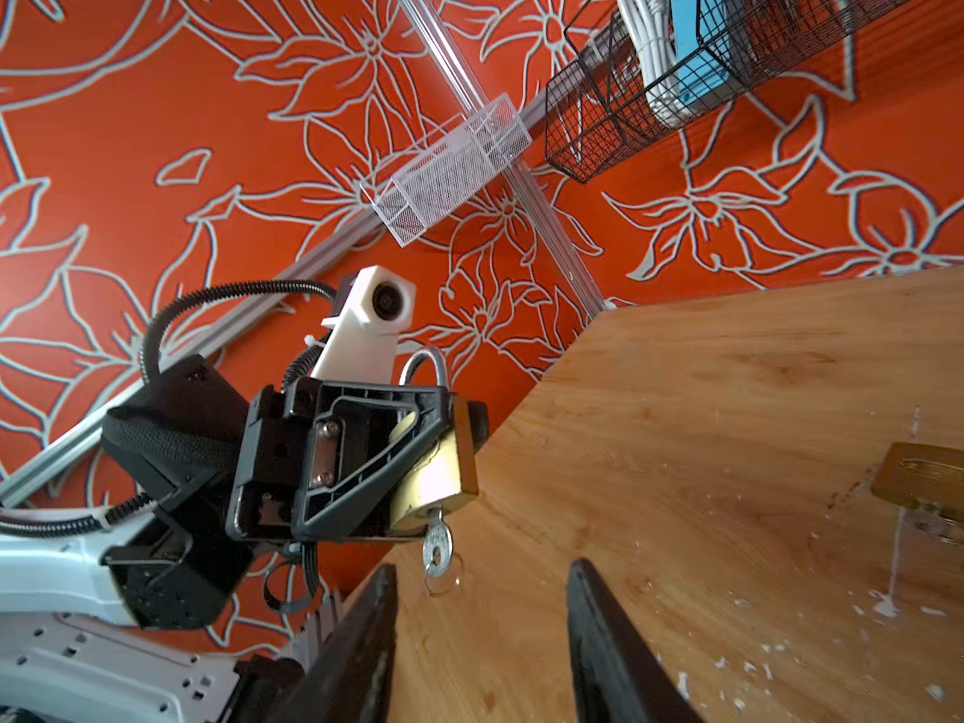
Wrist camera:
- Looking at the image, does the padlock sit to the right of the end effector? (yes/no)
= No
- Looking at the image, does the key sit to the right of the end effector? (yes/no)
= No
- Distance from the jaw tips to the padlock along the approach axis, in centimetres? Leave out the unit.
= 5.3
- how far till the fingertips are even with the key
(in centimetres) Leave out the unit.
= 4.4
